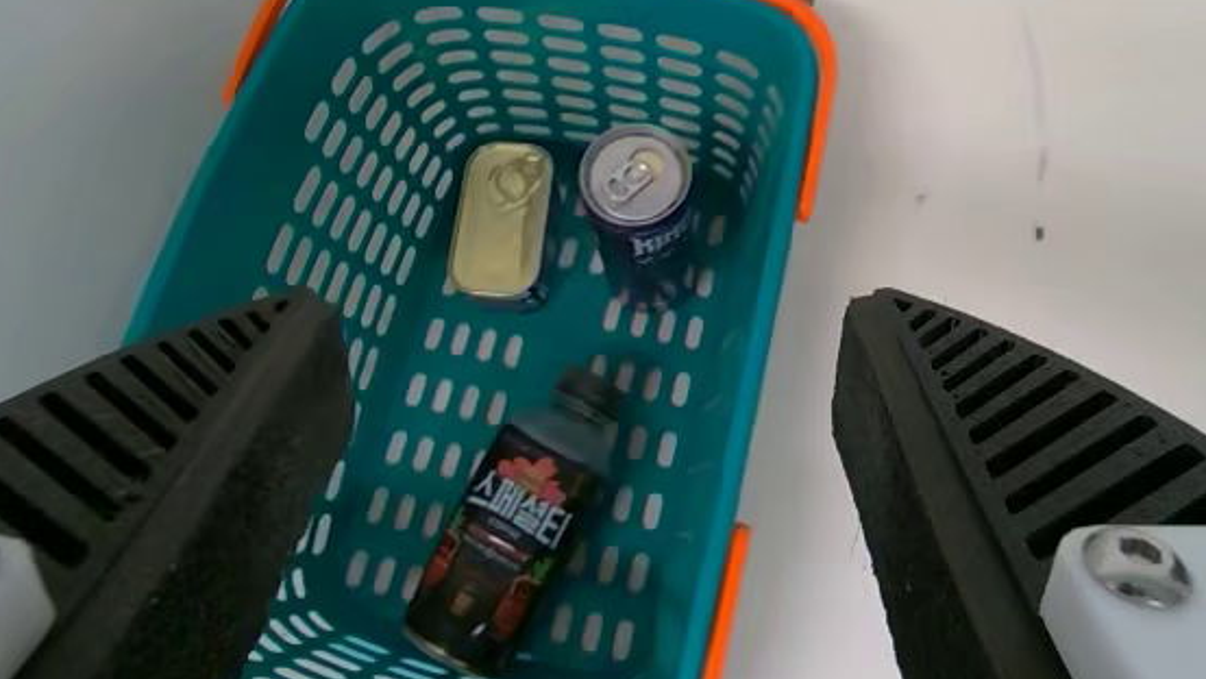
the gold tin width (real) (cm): 5
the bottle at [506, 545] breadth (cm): 6
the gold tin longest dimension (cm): 11
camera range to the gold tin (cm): 53
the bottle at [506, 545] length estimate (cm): 16
